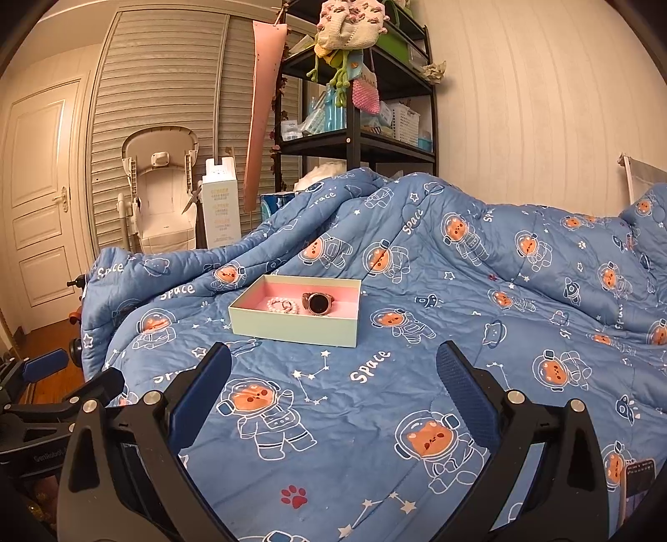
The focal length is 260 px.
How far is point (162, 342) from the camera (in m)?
0.317
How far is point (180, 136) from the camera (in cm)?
116.0
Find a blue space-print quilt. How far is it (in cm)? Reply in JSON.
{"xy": [353, 445], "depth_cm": 20.1}
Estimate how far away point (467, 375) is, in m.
0.079
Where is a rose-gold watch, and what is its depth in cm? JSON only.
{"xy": [318, 303], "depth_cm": 44.8}
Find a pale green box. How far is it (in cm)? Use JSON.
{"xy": [329, 330], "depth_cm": 35.5}
